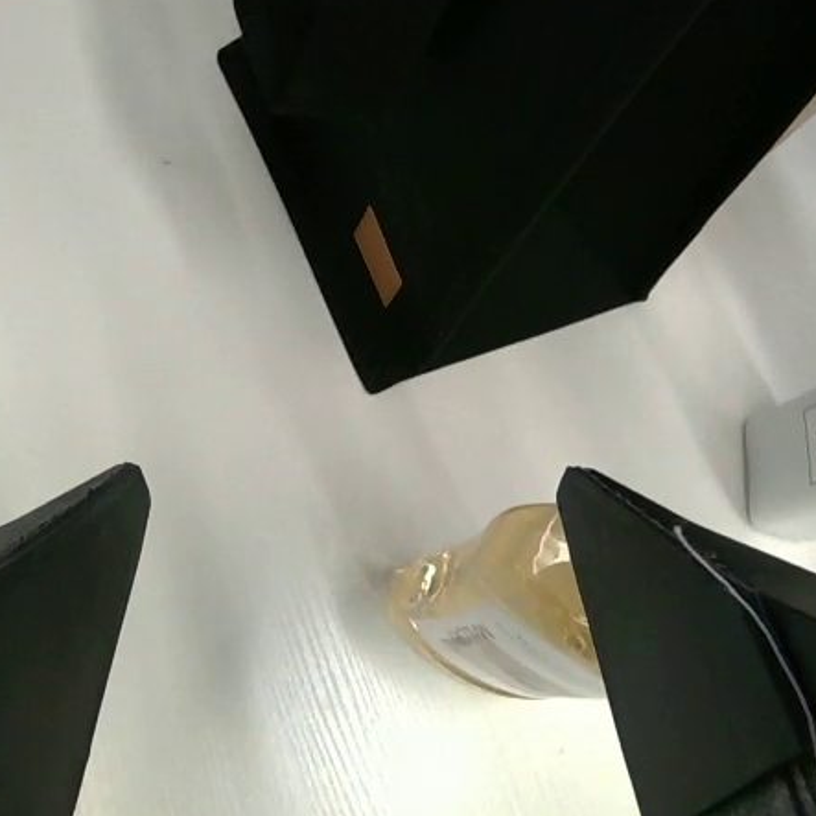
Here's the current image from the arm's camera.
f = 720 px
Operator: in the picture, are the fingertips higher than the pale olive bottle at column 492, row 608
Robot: Yes.
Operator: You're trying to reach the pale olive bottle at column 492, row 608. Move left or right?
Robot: Right!
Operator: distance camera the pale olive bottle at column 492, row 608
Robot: 25.4 cm.
